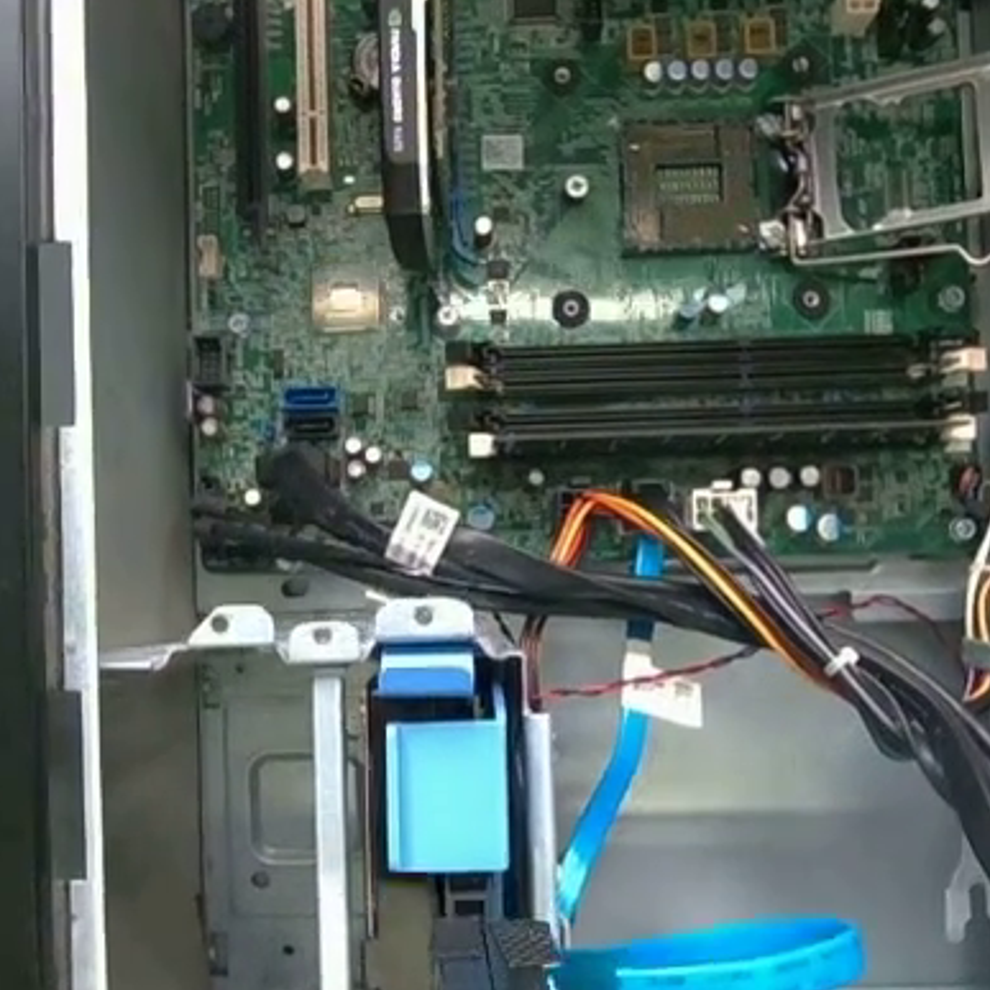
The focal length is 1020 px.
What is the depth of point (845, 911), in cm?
32.8
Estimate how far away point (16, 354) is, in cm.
16.5
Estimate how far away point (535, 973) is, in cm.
14.7
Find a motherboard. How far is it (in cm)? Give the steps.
Pixel: (561, 221)
Endpoints: (195, 255), (968, 255)
Apparent size = 968 - 195 = 773 px
Real size: about 24.0 cm
Distance = focal length * real size / apparent size = 1020 * 24.0 / 773 = 31.7 cm
